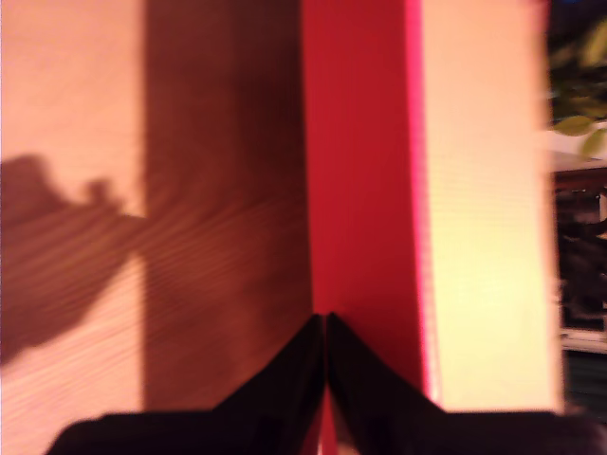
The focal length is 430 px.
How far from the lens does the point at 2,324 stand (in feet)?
0.52

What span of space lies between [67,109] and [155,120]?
0.134 ft

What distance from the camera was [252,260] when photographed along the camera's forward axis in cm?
26.1

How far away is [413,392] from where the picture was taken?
8.5 centimetres

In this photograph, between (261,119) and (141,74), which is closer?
(141,74)

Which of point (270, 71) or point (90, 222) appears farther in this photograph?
point (270, 71)

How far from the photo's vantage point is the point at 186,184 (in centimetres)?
22.4

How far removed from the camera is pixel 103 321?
0.617 ft

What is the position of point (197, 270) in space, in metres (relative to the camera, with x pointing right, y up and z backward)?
(-0.062, -0.018, -0.229)

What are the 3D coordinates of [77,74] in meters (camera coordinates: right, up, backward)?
(-0.098, 0.067, -0.179)

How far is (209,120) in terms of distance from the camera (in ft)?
0.78

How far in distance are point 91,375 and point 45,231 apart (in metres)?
0.06

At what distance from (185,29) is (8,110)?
3.97 inches

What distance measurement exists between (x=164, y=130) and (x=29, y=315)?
0.10 metres

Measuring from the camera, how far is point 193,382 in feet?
0.74

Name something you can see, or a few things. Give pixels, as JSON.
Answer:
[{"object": "red lid", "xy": [361, 171]}]

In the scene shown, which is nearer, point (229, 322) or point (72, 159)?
point (72, 159)

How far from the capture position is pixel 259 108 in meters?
0.27
